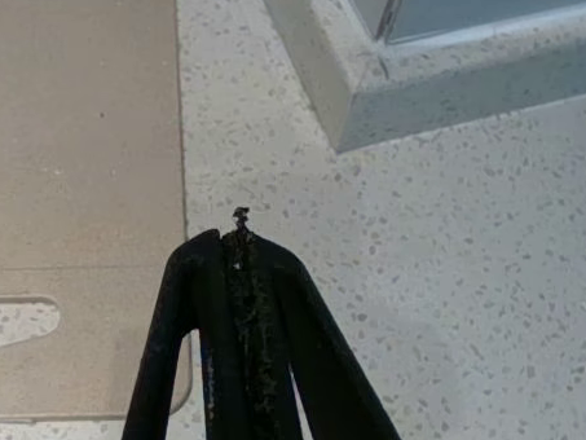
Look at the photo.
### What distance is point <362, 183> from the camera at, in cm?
34.7 centimeters

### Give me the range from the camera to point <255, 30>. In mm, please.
378 millimeters

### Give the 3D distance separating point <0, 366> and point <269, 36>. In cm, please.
18.6 centimeters

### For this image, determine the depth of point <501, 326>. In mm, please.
321 millimeters

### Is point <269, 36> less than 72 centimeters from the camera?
Yes

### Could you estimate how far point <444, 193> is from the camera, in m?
0.351 meters

